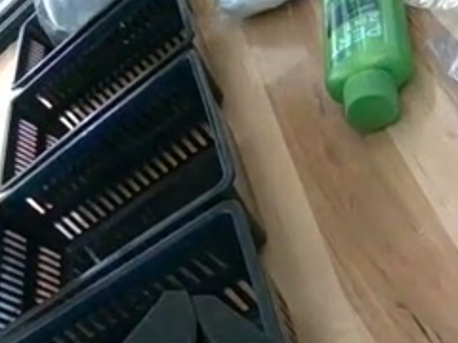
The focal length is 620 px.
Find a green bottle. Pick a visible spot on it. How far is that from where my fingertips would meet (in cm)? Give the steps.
Where the fingertips would meet: at (194, 334), depth ≈ 11.0 cm
Green bottle: at (369, 58), depth ≈ 27.0 cm
Ahead = object depth - fingertip depth = 27.0 - 11.0 = 16.0 cm
Right of the fingertips ≈ 9.2 cm
Down from the fingertips ≈ -9.3 cm
Total distance = sqrt(ahead^2 + right^2 + down^2) = sqrt(16.0^2 + 9.2^2 + (-9.3)^2) = 20.7 cm
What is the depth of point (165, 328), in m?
0.088
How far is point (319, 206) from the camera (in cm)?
27.3
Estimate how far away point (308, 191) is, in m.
0.284
